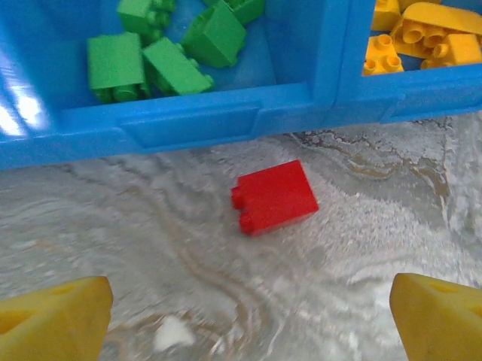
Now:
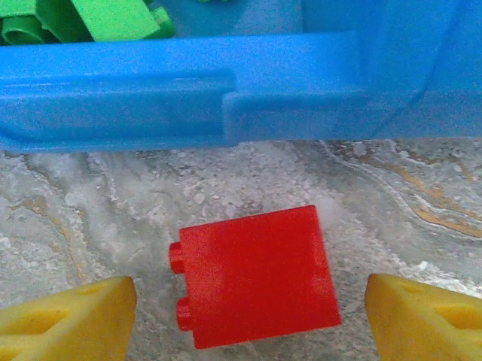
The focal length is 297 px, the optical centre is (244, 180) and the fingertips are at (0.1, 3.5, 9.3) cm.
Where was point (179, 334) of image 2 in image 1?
[232, 250]
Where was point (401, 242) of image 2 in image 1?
[345, 184]
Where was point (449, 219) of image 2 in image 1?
[367, 170]
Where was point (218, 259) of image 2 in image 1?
[259, 189]
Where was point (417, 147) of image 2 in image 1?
[345, 135]
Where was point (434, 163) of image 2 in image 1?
[355, 142]
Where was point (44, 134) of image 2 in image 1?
[155, 142]
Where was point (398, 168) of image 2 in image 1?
[337, 147]
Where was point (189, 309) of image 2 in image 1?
[249, 216]
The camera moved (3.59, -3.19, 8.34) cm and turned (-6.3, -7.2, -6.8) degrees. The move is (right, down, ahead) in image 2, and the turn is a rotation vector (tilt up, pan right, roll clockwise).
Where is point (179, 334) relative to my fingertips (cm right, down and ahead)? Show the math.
Same point in image 1: (232, 250)
Lens distortion: small
With the camera's turn undone = (232, 250) rotated by (6.3, 7.2, 6.8) degrees = (263, 217)
Parallax in y = 217 - 334 = -117 px
Pixels from centre = 217 - 180 = 37 px
Depth = (focal length · move down - pixels from centre · move ahead) / parallax = (297 · (-3.19) - 37 · 8.34) / (-117) = (-947.43 - 308.58) / (-117) = -1256.01 / (-117) = 10.7 cm
Right of the camera = (x - centre x) · depth / focal length = (179 - 244) · 10.7 / 297 = -2.3 cm
Down from the camera = (y - centre y) · depth / focal length = (334 - 180) · 10.7 / 297 = 5.5 cm
From the fingertips = (right, down, depth) - fingertips = (-2.3, 5.5, 10.7) - (0.1, 3.5, 9.3) = (-2.4, 2.0, 1.4) cm
Between the fingers? no
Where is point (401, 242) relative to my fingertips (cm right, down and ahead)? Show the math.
Same point in image 1: (345, 184)
Lens distortion: small
With the camera's turn undone = (345, 184) rotated by (6.3, 7.2, 6.8) degrees = (390, 166)
Parallax in y = 166 - 242 = -76 px
Pixels from centre = 166 - 180 = -14 px
Depth = (focal length · move down - pixels from centre · move ahead) / parallax = (297 · (-3.19) - (-14) · 8.34) / (-76) = (-947.43 - (-116.76)) / (-76) = -830.67 / (-76) = 10.9 cm
Right of the camera = (x - centre x) · depth / focal length = (401 - 244) · 10.9 / 297 = 5.8 cm
Down from the camera = (y - centre y) · depth / focal length = (242 - 180) · 10.9 / 297 = 2.3 cm
From the fingertips = (right, down, depth) - fingertips = (5.8, 2.3, 10.9) - (0.1, 3.5, 9.3) = (5.7, -1.2, 1.6) cm
Between the fingers? no
